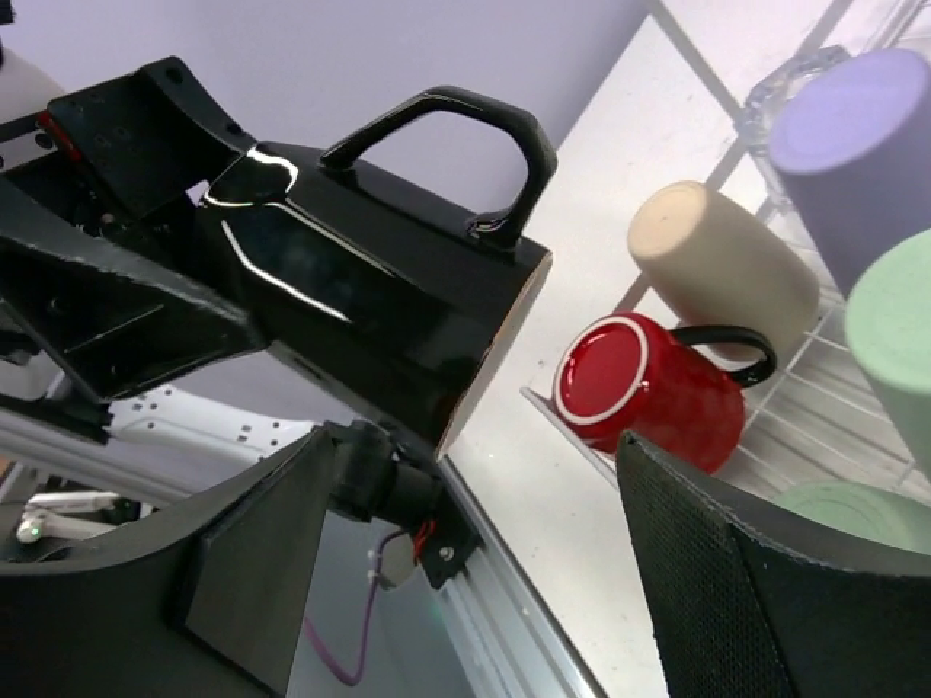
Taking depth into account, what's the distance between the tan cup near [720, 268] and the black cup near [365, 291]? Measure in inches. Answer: I get 8.5 in.
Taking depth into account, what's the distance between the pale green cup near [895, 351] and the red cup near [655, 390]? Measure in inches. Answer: I get 5.3 in.
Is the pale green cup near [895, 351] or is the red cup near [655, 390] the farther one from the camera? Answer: The red cup is deeper.
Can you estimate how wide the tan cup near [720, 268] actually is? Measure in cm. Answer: Maybe 6.6 cm.
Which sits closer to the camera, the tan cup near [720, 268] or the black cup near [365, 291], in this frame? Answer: I'd say the black cup.
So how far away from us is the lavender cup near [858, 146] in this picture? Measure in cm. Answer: The lavender cup near [858, 146] sits about 20.9 cm away.
